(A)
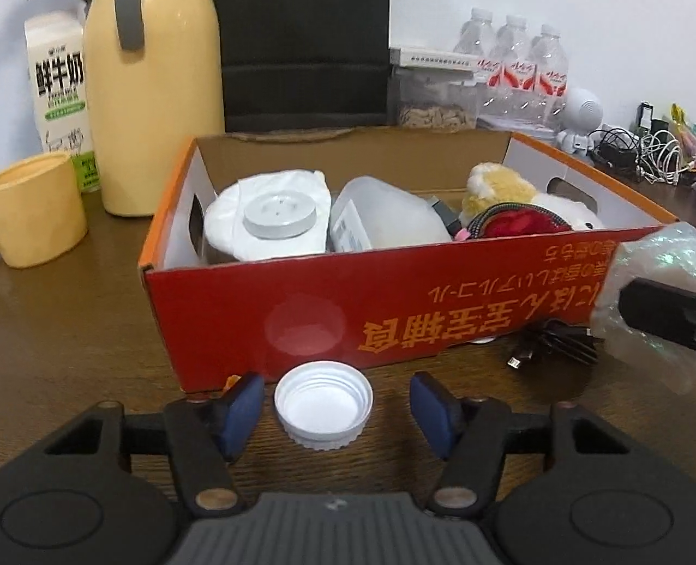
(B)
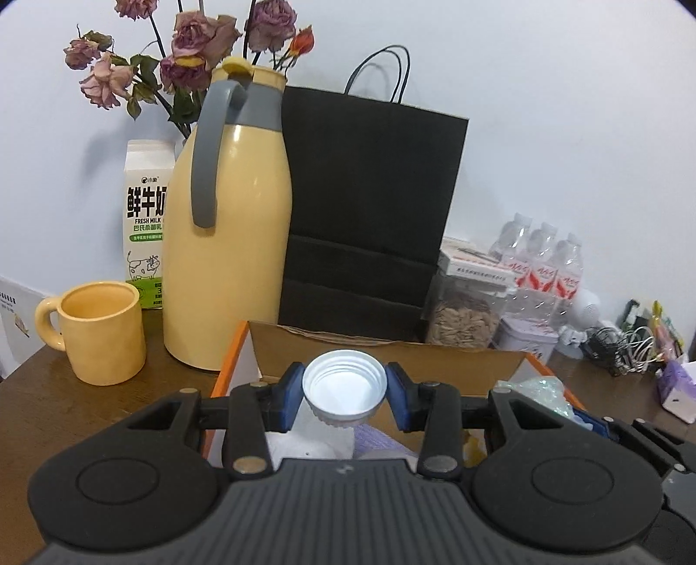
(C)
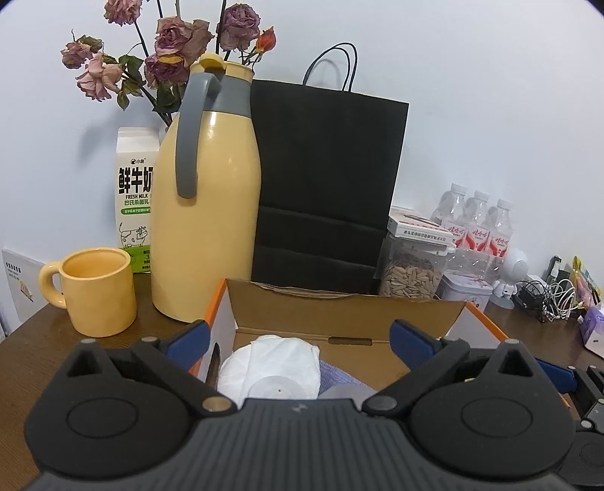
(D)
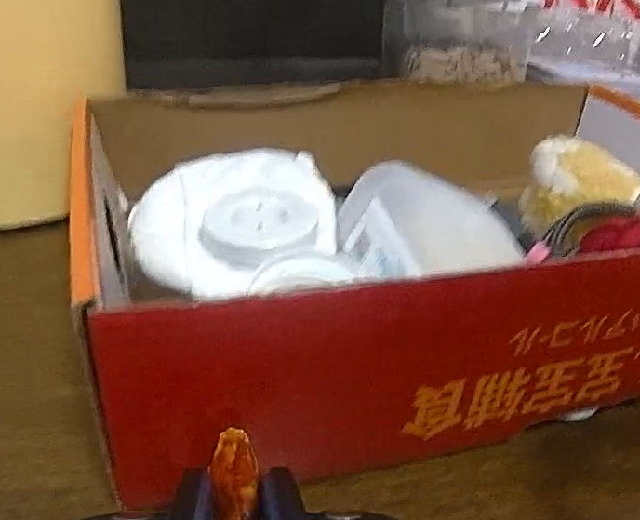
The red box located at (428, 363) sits 7.5 inches from the camera.
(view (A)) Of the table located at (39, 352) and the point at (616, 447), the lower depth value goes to the point at (616, 447).
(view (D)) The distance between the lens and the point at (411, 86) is 15.6 inches.
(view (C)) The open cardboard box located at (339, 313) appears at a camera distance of 12.9 inches.
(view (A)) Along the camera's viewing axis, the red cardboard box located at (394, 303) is 6.9 inches out.
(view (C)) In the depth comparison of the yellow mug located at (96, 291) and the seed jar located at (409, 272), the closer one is the yellow mug.
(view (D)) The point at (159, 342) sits 6.3 inches from the camera.
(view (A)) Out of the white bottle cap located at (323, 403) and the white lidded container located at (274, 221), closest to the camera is the white bottle cap.
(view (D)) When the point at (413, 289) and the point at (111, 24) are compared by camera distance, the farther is the point at (111, 24).
